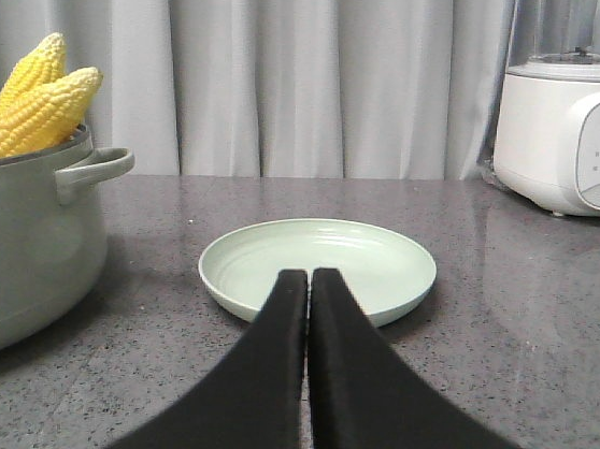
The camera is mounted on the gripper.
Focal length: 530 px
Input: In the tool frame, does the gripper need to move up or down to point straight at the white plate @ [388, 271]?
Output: down
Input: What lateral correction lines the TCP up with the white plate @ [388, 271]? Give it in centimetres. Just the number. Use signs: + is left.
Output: -7.1
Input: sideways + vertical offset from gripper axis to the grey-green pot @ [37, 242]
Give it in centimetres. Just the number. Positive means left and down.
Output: (17.8, 9.7)
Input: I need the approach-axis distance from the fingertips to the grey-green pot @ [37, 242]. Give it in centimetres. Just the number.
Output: 21.1
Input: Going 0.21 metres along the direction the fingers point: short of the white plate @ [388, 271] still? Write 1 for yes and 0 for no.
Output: 1
